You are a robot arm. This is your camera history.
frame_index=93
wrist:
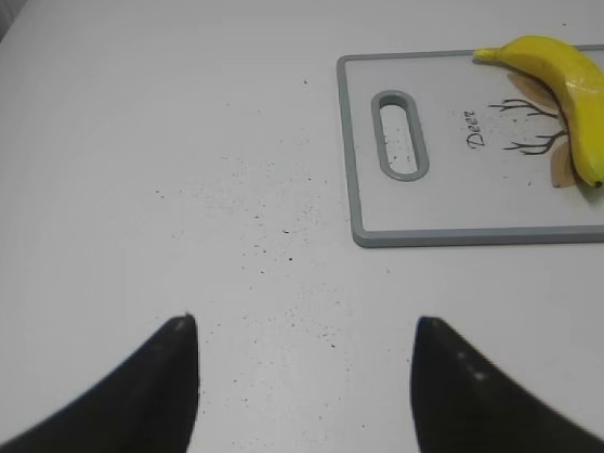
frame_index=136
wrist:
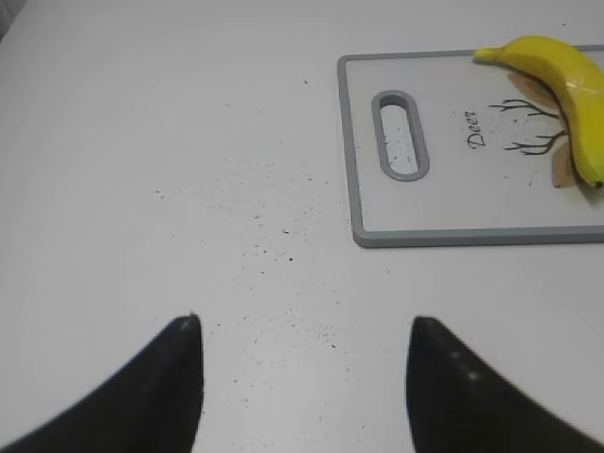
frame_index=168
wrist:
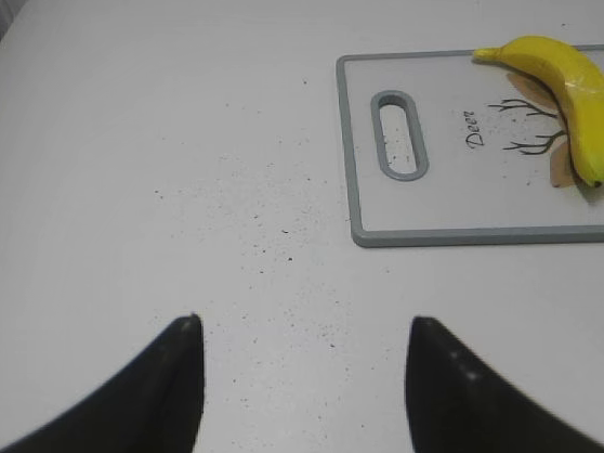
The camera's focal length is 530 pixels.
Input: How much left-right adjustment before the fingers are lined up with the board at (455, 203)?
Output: Right: 12.0 cm.
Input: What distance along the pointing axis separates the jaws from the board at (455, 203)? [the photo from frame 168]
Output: Approximately 29.3 cm.
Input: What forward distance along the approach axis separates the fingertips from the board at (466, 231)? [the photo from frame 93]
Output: Approximately 27.0 cm.
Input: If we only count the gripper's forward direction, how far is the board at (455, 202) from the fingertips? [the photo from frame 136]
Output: Approximately 29.4 cm.
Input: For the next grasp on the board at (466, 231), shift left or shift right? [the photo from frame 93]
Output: Right.
